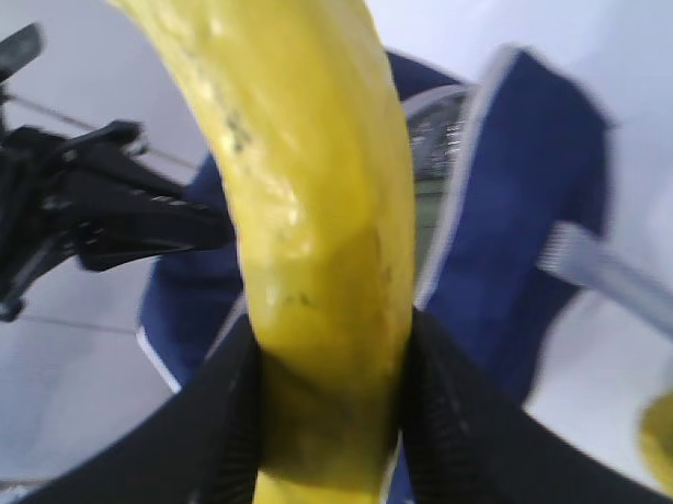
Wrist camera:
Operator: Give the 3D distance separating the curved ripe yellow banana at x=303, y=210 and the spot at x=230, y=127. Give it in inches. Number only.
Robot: 0.7
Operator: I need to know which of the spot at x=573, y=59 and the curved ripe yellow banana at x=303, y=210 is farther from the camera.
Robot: spot at x=573, y=59
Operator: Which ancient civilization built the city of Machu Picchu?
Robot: The Inca built Machu Picchu in the 15th century.
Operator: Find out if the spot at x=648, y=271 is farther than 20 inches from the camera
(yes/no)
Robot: no
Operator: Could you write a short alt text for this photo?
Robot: A close-up of a yellow banana at a black gripper, with navy blue fabric on a pale surface behind it.
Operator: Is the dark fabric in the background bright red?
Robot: No, it's navy blue.
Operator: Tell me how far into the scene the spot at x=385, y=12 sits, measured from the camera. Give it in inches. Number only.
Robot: 23.2
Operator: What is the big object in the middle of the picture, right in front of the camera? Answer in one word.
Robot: Banana
